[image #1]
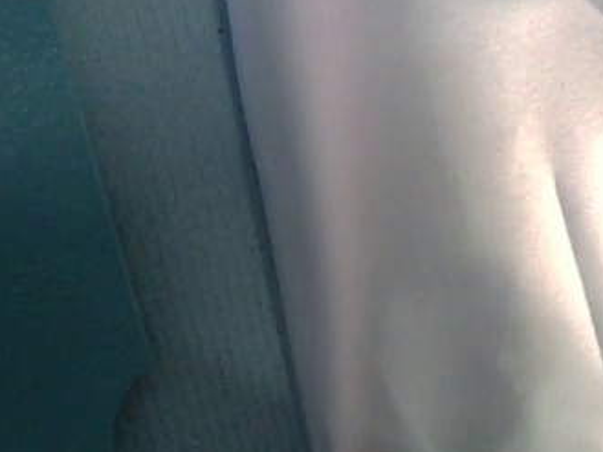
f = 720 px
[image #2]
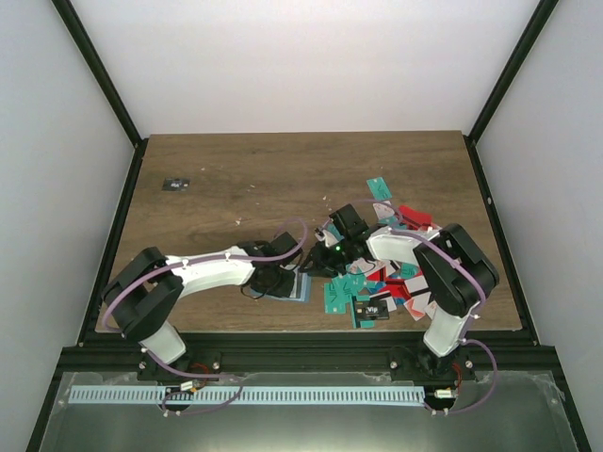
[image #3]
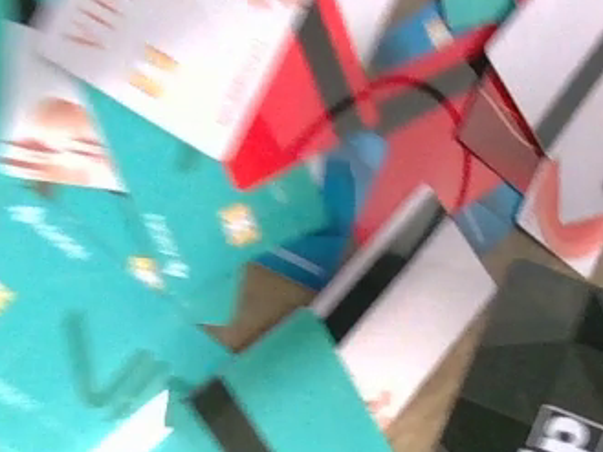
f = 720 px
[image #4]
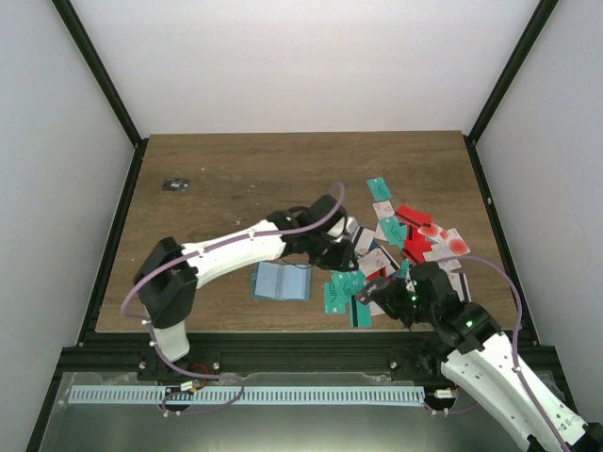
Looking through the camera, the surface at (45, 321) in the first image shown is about eight centimetres away.
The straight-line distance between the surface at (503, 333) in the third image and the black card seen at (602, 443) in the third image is three centimetres.
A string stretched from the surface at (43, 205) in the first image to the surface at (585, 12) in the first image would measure six centimetres.
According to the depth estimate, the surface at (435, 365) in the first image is eight centimetres from the camera.
